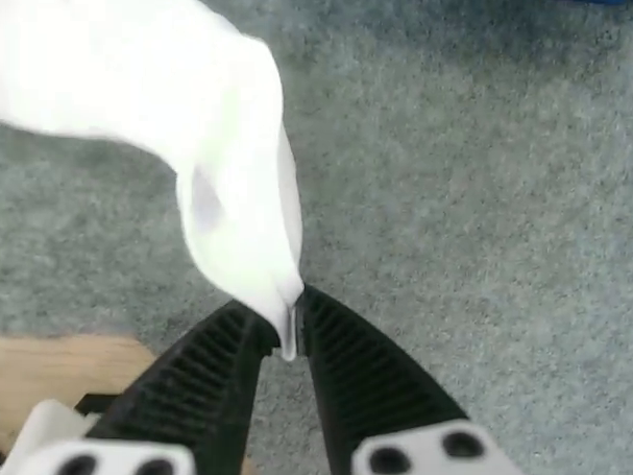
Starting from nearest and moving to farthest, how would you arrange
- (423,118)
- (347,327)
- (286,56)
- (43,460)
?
1. (43,460)
2. (347,327)
3. (286,56)
4. (423,118)

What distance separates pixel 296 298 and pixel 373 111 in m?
0.087

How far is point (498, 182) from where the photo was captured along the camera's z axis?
0.661 ft

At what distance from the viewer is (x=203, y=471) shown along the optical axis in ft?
0.249

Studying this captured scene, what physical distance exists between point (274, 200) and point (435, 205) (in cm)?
9.0

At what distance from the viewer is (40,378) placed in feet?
0.550

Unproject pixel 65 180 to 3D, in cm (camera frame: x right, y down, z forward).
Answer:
(-8.1, -1.9, 15.4)

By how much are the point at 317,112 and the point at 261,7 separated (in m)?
0.039

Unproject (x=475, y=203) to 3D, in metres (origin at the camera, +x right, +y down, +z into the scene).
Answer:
(0.067, -0.015, 0.200)

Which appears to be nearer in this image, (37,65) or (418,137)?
(37,65)

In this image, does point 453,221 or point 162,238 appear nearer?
point 162,238

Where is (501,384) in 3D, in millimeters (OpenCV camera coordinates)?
(87, 69, 225)

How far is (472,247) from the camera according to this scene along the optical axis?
0.204 m

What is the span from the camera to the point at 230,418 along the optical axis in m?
0.091

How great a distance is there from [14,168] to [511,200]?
7.39 inches

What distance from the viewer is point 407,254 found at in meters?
0.196

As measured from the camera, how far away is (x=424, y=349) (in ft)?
0.684

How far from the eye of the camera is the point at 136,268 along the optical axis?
0.543 ft

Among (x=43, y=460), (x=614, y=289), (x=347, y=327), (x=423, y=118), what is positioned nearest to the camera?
(x=43, y=460)

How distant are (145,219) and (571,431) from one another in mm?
233

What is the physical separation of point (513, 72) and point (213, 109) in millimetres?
130

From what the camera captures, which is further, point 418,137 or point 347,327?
point 418,137

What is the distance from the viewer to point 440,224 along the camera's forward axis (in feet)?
0.648
